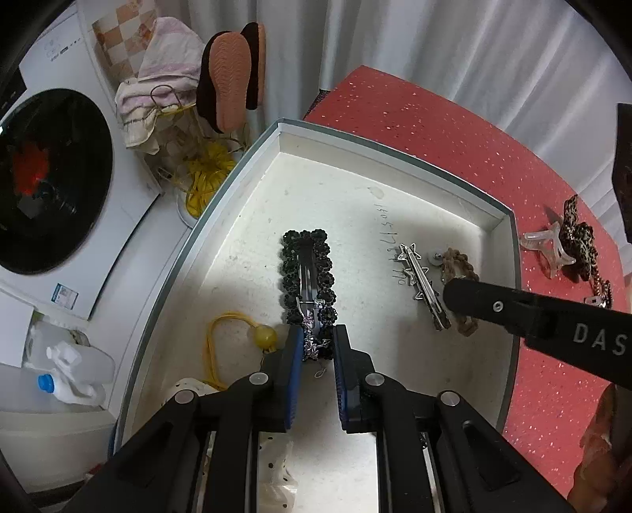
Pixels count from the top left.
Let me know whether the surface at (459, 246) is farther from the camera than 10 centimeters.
Yes
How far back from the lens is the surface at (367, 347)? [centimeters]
Somewhere near 13.6 centimeters.
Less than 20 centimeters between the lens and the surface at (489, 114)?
No
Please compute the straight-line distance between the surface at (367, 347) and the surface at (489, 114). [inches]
Around 24.4 inches, point to point.
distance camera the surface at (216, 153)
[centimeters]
Maybe 79.0 centimeters.
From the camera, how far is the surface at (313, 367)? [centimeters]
Close to 13.0 centimeters.
